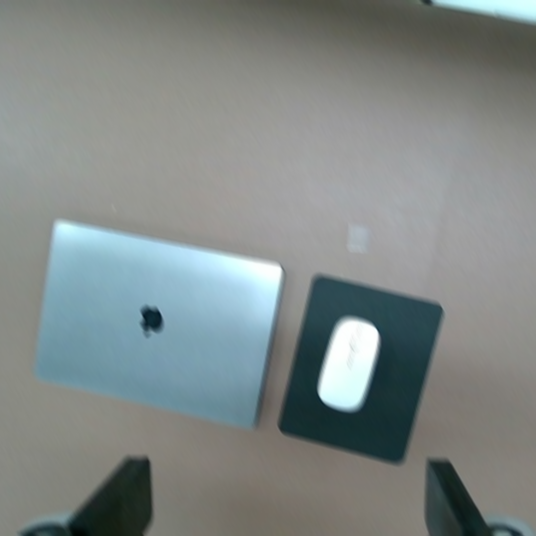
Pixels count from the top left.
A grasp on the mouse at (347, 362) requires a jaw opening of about 5.9 cm.
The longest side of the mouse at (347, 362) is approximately 11.5 cm.
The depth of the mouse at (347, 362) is 57.6 cm.
